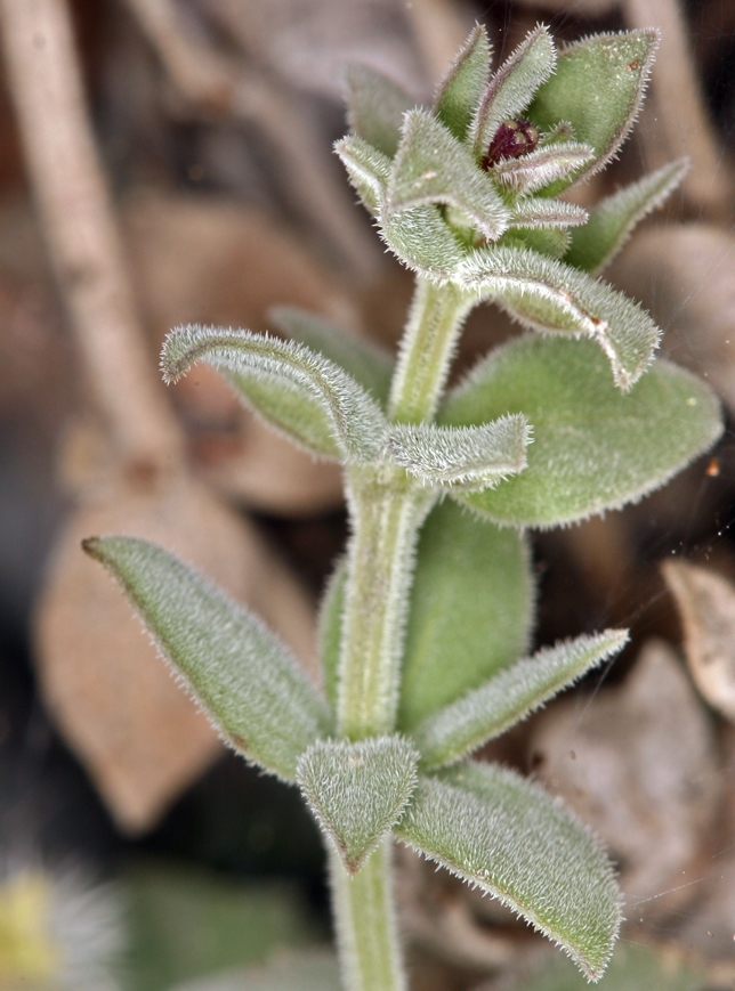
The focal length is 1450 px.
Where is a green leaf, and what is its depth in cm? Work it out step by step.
Pixel: (583, 429)
Edges: (439, 420), (720, 431)
Span in pixels = √((720 - 439)² + (431 - 420)²) = 281 px
Physical span ≈ 1.4 cm
Distance = focal length · physical span / span in pixels = 1450 · 1.4 / 281 = 7.2 cm
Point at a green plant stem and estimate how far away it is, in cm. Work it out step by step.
Pixel: (382, 620)
Edges: (348, 985), (422, 284)
Span in pixels = √((422 - 348)² + (985 - 284)²) = 705 px
Physical span ≈ 3.5 cm
Distance = focal length · physical span / span in pixels = 1450 · 3.5 / 705 = 7.2 cm
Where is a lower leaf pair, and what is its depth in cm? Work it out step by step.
Pixel: (390, 765)
Edges: (85, 546), (614, 893)
Span in pixels = √((614 - 85)² + (893 - 546)²) = 633 px
Physical span ≈ 3.0 cm
Distance = focal length · physical span / span in pixels = 1450 · 3.0 / 633 = 6.9 cm
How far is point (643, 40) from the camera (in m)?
0.067
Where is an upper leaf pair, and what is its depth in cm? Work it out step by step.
Pixel: (347, 403)
Edges: (172, 334), (518, 471)
Span in pixels = √((518 - 172)² + (471 - 334)²) = 372 px
Physical span ≈ 1.7 cm
Distance = focal length · physical span / span in pixels = 1450 · 1.7 / 372 = 6.6 cm
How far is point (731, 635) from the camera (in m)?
0.076
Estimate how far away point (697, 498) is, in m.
0.077
